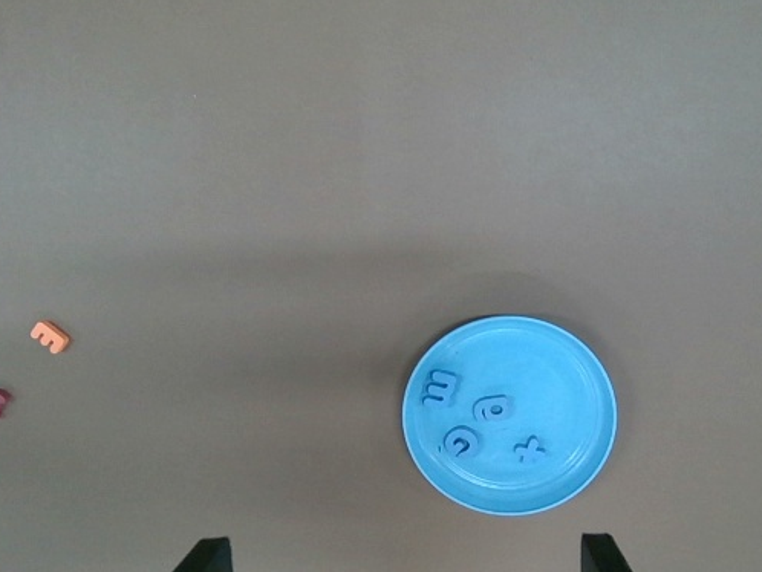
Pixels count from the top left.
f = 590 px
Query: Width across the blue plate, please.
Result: 196 mm
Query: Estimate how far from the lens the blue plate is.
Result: 566 mm
